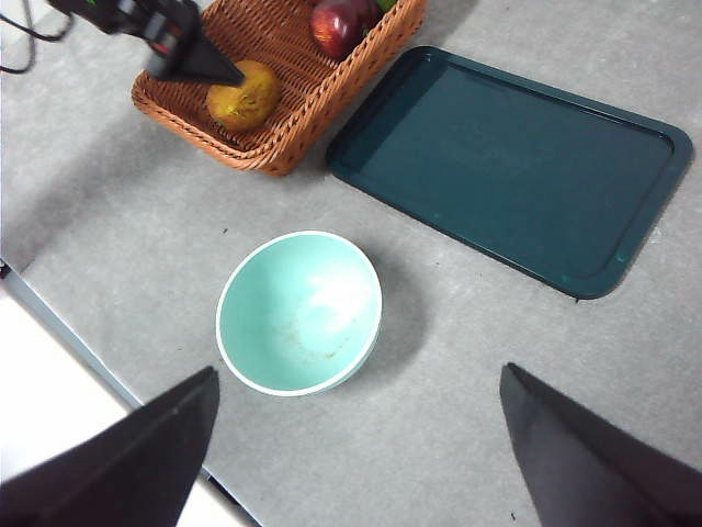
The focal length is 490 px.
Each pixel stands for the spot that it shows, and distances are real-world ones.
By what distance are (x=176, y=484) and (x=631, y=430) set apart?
30.4 centimetres

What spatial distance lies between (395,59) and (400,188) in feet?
0.510

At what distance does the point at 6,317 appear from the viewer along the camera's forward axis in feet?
1.543

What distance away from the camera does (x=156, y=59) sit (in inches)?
15.49

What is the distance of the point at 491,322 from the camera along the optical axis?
36.3 cm

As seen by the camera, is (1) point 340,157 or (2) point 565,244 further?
(1) point 340,157

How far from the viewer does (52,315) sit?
1.512 ft

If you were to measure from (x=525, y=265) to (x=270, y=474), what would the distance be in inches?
9.44

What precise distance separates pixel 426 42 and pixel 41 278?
44.2 centimetres

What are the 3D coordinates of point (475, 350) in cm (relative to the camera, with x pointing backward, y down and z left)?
(-35.7, 6.4, -8.3)

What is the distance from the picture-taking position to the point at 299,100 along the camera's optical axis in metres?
0.488

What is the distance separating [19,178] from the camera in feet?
1.806

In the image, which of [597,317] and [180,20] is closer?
[597,317]

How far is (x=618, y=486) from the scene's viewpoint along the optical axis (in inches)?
2.97

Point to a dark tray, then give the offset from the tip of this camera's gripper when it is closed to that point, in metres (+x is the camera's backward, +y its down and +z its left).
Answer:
(516, 165), offset (-0.287, -0.110, -0.128)

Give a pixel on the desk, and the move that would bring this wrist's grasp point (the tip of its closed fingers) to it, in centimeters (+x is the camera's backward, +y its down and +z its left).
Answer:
[133,210], offset (-36.8, -8.1, 22.5)

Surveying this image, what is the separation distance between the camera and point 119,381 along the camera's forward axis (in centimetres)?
41.2

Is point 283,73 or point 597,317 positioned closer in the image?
point 597,317

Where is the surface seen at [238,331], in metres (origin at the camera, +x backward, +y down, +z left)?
(-0.360, 0.050, 0.088)
